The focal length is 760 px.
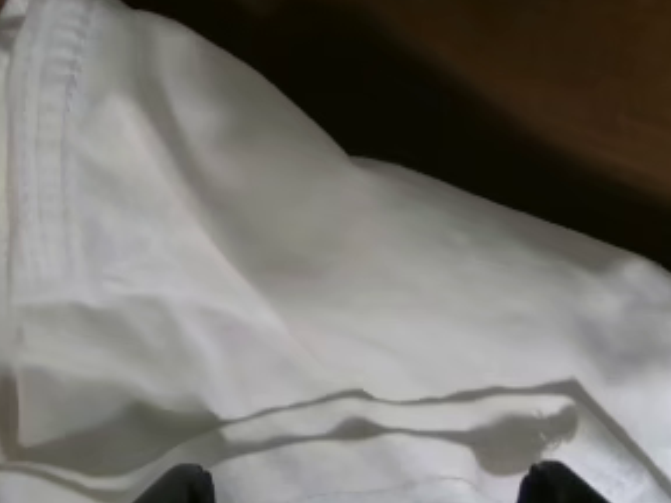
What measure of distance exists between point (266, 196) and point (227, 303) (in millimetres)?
26

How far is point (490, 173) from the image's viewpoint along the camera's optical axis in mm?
177

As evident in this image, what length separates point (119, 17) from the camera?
0.152 m

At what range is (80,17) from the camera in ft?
0.496

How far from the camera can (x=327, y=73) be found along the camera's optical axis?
6.69 inches

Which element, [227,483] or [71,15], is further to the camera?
[227,483]

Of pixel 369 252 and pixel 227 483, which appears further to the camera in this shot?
pixel 227 483

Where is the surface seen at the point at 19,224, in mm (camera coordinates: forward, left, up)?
(165, 67, 6)

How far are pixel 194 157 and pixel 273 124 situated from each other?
0.70 inches

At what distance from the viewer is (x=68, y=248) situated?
16.6 centimetres

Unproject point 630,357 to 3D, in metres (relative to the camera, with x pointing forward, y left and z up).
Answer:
(0.162, -0.064, -0.023)

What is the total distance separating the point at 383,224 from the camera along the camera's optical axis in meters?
0.156

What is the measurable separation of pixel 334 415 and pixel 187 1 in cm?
9.9

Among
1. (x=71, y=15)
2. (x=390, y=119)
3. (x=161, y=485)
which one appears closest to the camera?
(x=161, y=485)

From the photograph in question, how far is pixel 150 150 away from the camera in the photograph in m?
0.157

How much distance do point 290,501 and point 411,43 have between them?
112 millimetres

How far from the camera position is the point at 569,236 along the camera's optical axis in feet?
0.529

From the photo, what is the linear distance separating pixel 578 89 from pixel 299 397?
0.097 m

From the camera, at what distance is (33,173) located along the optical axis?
0.161 m

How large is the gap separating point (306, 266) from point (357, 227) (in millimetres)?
14

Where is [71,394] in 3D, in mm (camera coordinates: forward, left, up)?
(179, 61, -33)

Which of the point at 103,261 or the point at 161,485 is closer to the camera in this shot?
the point at 161,485

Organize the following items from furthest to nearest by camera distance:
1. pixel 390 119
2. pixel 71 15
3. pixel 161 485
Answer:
pixel 390 119
pixel 71 15
pixel 161 485
